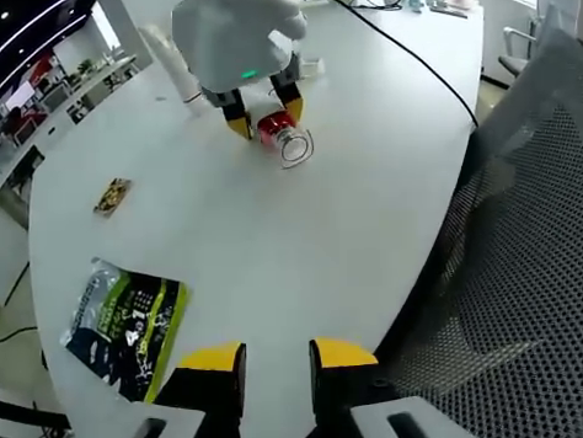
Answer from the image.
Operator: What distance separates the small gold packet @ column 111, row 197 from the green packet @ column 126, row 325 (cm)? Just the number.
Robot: 21.3
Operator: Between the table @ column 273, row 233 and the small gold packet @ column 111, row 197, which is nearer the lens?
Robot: table
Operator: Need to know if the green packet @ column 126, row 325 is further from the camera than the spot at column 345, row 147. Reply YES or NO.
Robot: NO
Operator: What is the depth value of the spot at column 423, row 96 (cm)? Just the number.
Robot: 28.7
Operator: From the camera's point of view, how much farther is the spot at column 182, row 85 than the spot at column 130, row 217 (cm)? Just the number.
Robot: 5.5
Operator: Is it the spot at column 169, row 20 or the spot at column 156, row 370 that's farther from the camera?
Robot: spot at column 169, row 20
